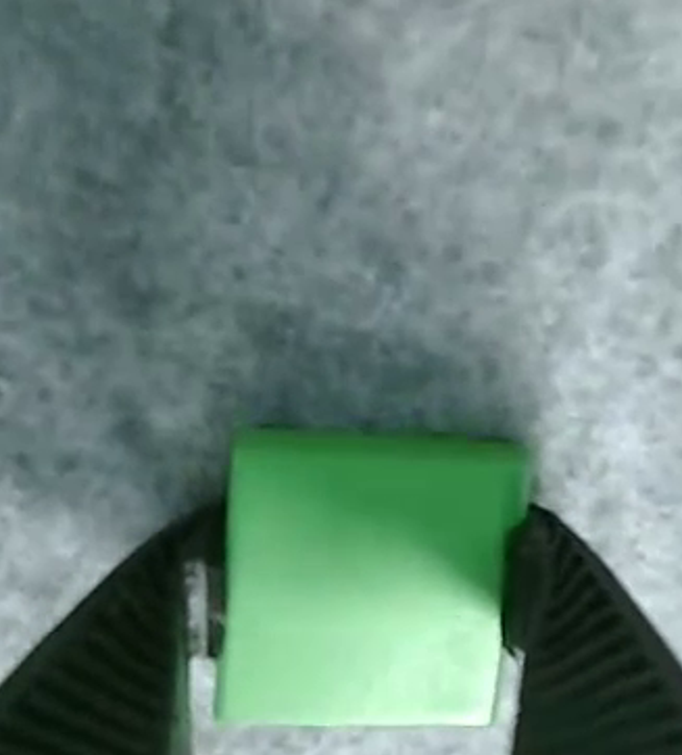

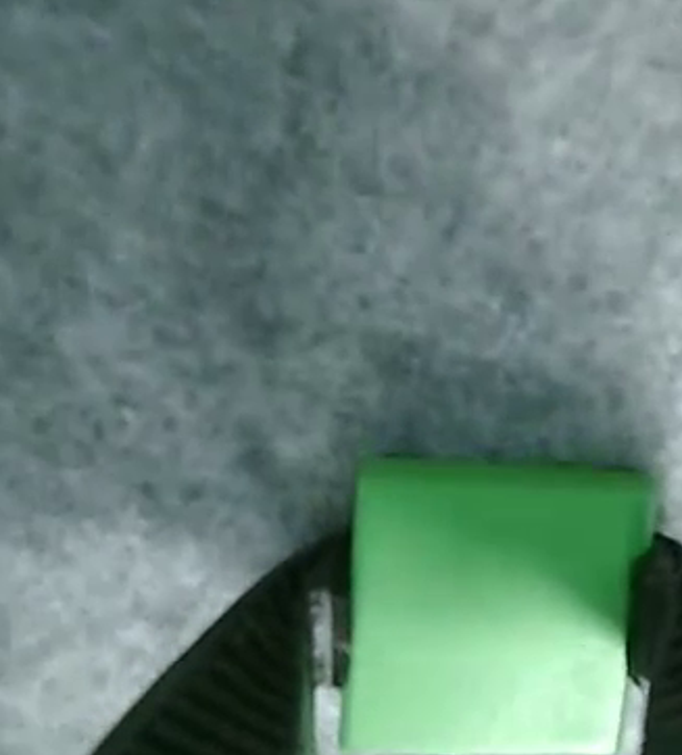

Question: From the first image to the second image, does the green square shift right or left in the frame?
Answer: Right

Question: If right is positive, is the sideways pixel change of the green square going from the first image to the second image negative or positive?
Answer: Positive

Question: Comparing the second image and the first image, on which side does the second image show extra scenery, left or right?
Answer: Left

